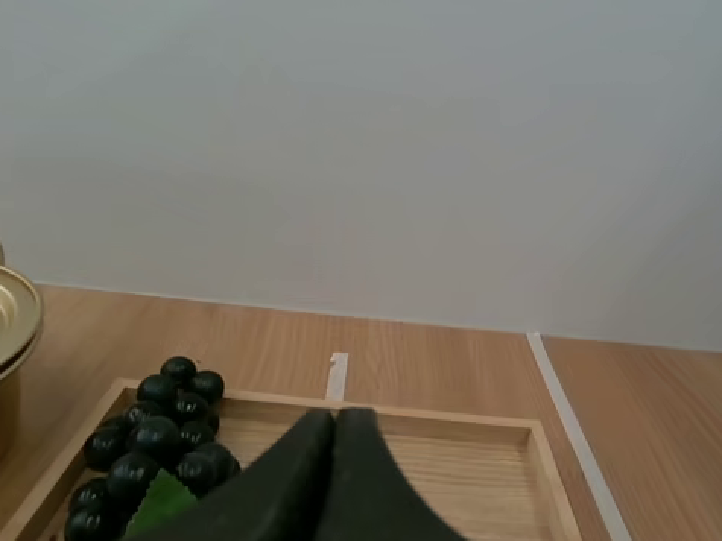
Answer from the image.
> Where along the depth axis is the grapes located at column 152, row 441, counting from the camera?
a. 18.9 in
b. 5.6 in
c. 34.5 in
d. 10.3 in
d.
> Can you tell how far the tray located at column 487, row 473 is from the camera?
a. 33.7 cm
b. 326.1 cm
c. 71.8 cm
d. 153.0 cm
a.
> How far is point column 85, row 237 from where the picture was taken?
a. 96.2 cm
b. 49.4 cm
b.
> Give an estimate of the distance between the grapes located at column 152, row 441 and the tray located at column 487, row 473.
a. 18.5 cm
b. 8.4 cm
a.
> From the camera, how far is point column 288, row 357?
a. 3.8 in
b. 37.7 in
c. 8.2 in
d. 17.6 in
d.
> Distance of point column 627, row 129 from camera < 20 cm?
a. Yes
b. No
b.
